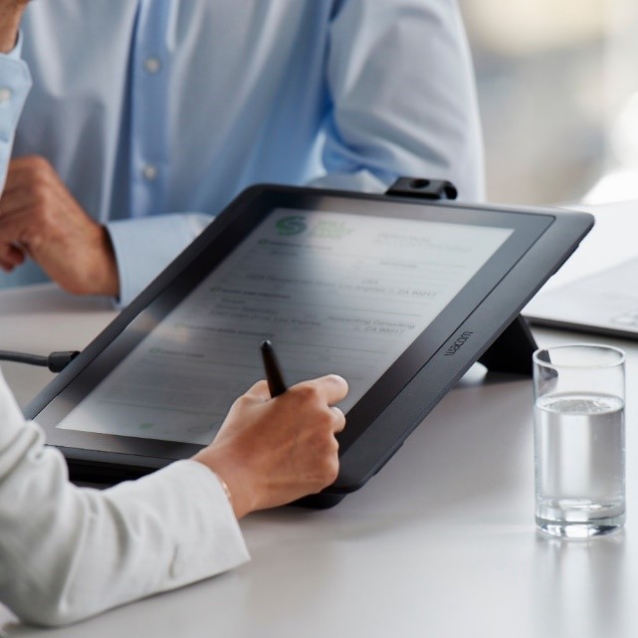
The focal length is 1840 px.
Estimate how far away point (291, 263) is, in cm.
150.2
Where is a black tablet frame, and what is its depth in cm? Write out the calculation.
Location: (388, 392)
Opposite edges: (30, 416), (591, 225)
Apparent span = sqrt((591 - 30)^2 + (416 - 225)^2) = 593 px
Real span ≈ 44.3 cm
Distance from the camera = focal length * real span / apparent span = 1840 * 44.3 / 593 = 137.5 cm
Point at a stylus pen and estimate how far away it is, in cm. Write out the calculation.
Location: (272, 369)
Opposite edges: (265, 339), (278, 395)
Apparent span = sqrt((278 - 265)^2 + (395 - 339)^2) = 57 px
Real span ≈ 3.8 cm
Distance from the camera = focal length * real span / apparent span = 1840 * 3.8 / 57 = 122.7 cm
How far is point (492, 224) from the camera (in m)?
1.47
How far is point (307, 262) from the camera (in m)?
1.50
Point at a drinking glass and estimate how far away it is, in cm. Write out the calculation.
Location: (580, 439)
Opposite edges: (580, 343), (580, 536)
Apparent span = 536 - 343 = 193 px
Real span ≈ 12.6 cm
Distance from the camera = focal length * real span / apparent span = 1840 * 12.6 / 193 = 120.1 cm
